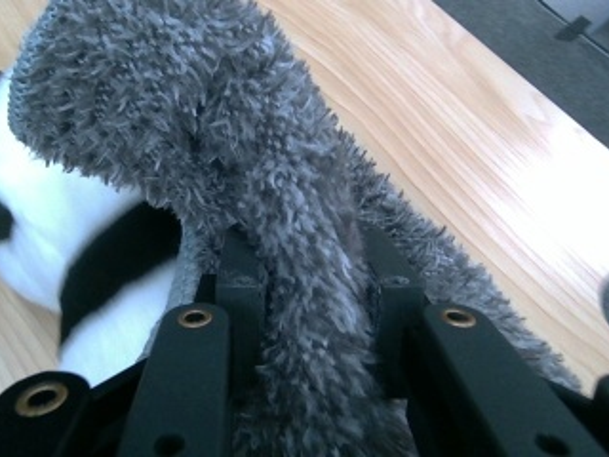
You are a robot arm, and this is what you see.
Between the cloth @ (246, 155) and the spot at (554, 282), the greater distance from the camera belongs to the spot at (554, 282).
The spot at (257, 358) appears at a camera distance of 3.0 inches.
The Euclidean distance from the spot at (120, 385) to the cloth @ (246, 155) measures 1.9 inches.
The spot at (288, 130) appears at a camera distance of 3.3 inches.
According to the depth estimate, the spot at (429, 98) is 12.3 inches from the camera.
